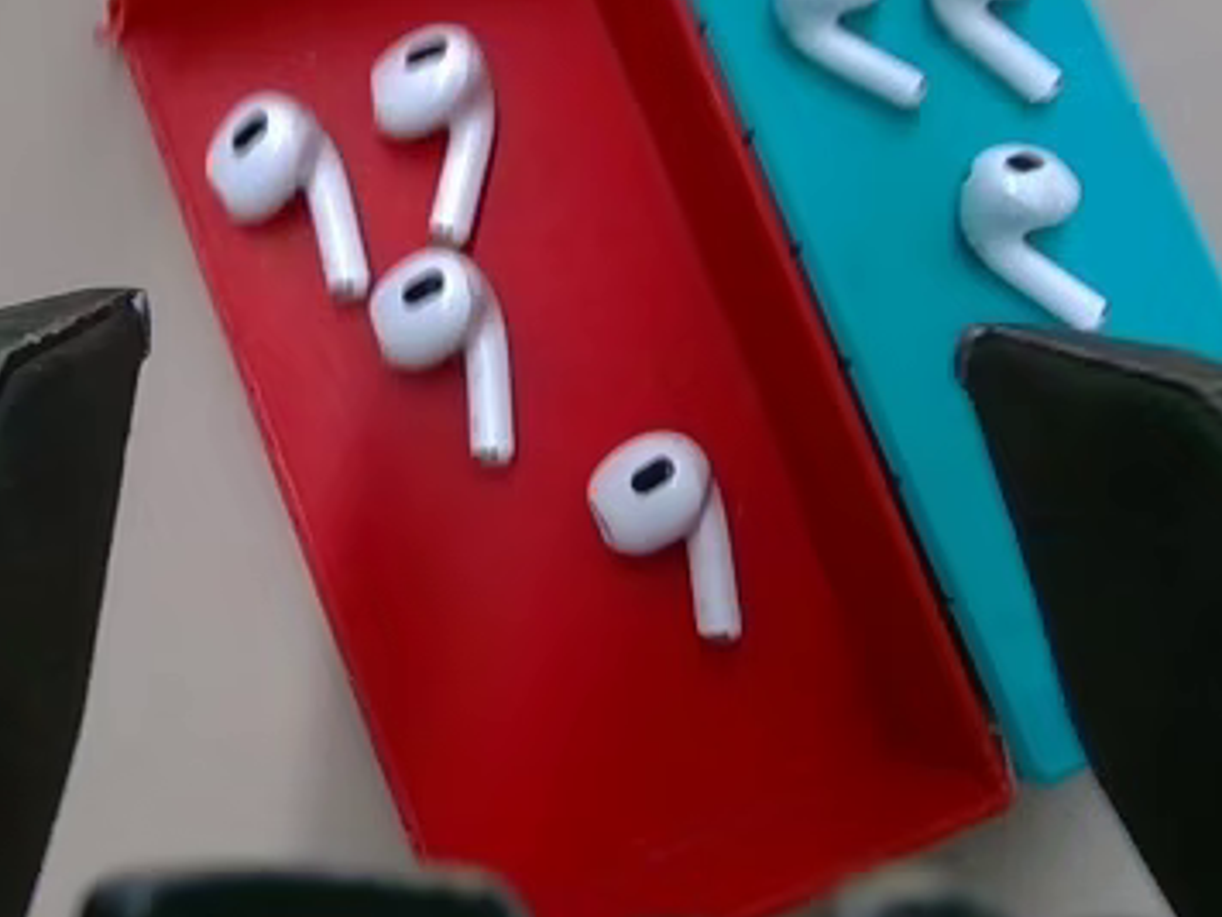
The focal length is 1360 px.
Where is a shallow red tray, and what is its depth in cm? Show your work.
Position in the image: (410, 575)
Edge pixels: (282, 480), (795, 266)
Size in pixels = sqrt((795 - 282)^2 + (480 - 266)^2) = 556 px
Actual size: about 7.8 cm
Depth = focal length * actual size / size in pixels = 1360 * 7.8 / 556 = 19.1 cm
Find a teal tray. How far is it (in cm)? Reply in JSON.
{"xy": [1096, 218], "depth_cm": 21.0}
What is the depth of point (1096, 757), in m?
0.084
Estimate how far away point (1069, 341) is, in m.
0.090
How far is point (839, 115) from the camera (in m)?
0.212
